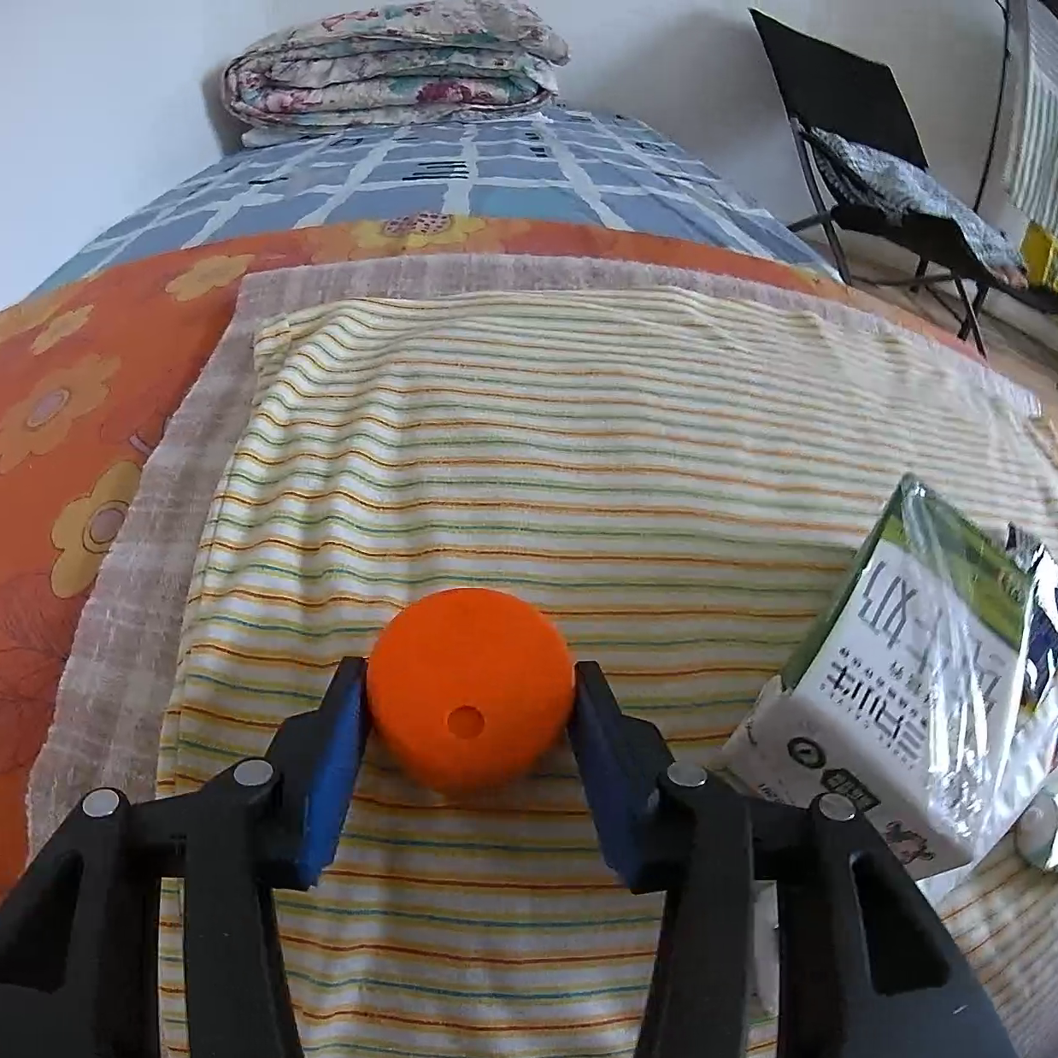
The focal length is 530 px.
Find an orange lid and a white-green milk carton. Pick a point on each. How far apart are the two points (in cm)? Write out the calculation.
Orange lid: pixel (469, 673), depth ≈ 10.7 cm
White-green milk carton: pixel (891, 708), depth ≈ 7.7 cm
Difference across the image ≈ 8.6 cm
Depth difference = 10.7 - 7.7 = 3.0 cm
Distance = sqrt(difference across the image^2 + depth difference^2) = sqrt(8.6^2 + 3.0^2) = 9.1 cm
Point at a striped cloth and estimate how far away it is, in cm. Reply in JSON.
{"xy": [673, 468], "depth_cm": 17.2}
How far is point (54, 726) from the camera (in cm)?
12.0
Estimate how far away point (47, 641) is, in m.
0.147
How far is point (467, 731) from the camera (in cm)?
10.1
